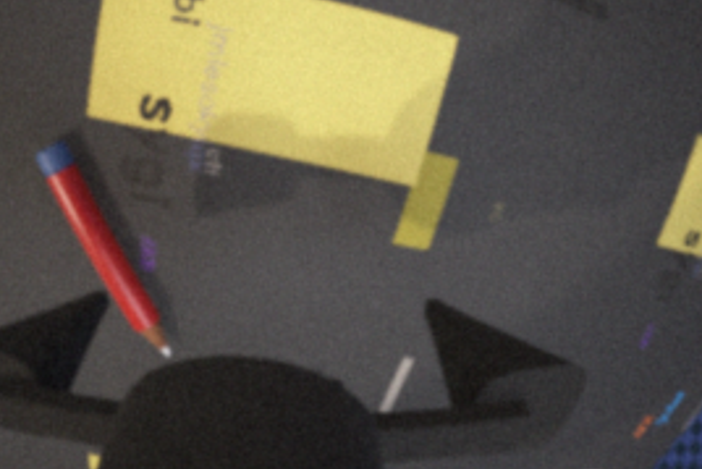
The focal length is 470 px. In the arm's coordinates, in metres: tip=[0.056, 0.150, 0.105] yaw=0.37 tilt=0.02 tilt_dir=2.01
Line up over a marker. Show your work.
Marker: at (100, 242)
Where the gripper would land: (270, 247)
Error right in the picture ≈ -0.063 m
Error up in the picture ≈ 0.006 m
Picture right, in the arm's axes = (cos(yaw), sin(yaw)) = (cos(0.37), sin(0.37)) = (0.932, 0.362)
Picture up, in the arm's axes = (-sin(yaw), cos(yaw)) = (-0.362, 0.932)
Move = error right × picture right + error up × picture up = -0.063 × (0.932, 0.362) + 0.006 × (-0.362, 0.932) = (-0.061, -0.017) m
Target = tip + move = (0.056, 0.150) + (-0.061, -0.017) = (-0.005, 0.133) m
Distance to move = √((-0.061)² + (-0.017)²) = 0.063 m
Lined up before the move (within 0.02 m)? 0.063 ≥ 0.02, so no
